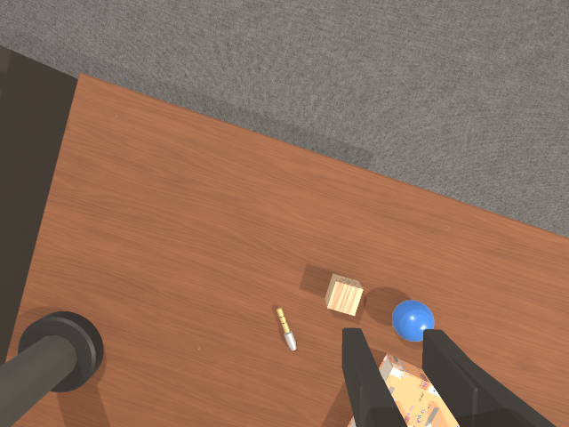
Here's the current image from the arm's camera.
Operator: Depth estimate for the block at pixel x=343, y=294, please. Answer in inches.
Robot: Around 14.9 in.
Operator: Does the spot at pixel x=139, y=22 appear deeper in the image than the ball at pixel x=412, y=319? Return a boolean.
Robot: True
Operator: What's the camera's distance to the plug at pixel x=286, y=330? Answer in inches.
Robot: Approximately 16.1 in.
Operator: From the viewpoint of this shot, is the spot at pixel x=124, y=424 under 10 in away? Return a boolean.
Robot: False
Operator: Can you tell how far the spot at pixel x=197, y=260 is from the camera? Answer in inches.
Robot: The depth is 16.1 in.
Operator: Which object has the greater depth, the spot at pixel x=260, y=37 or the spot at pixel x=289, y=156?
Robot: The spot at pixel x=260, y=37 is more distant.
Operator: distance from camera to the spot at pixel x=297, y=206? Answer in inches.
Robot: I'd say 15.8 in.
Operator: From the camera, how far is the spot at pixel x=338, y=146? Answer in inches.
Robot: Looks like 41.7 in.
